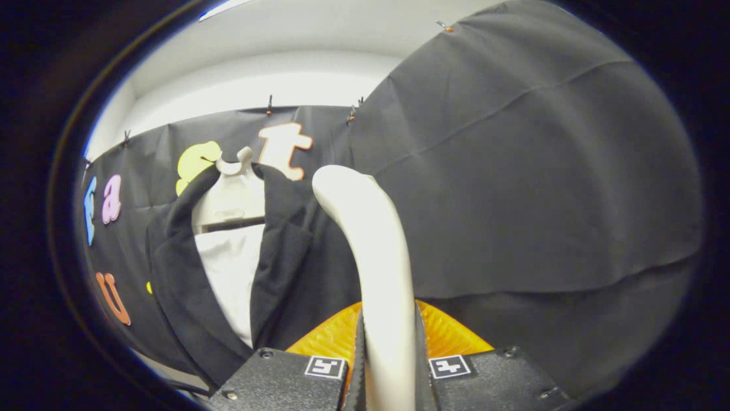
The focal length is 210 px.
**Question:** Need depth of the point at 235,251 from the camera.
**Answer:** about 237mm

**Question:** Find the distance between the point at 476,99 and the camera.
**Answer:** about 308mm

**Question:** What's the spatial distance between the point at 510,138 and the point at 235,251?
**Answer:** about 456mm

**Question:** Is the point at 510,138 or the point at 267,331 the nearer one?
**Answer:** the point at 267,331

